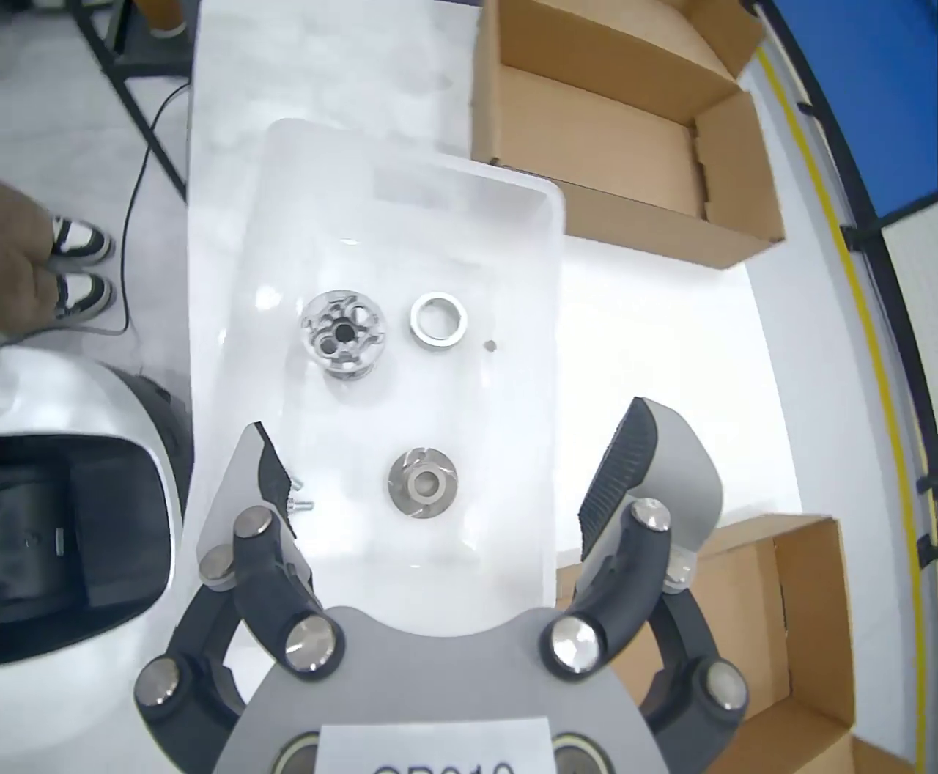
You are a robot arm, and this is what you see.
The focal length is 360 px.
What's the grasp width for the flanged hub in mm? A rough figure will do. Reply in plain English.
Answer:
Best guess: 54 mm.
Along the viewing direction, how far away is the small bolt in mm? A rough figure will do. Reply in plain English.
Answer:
That's 255 mm.
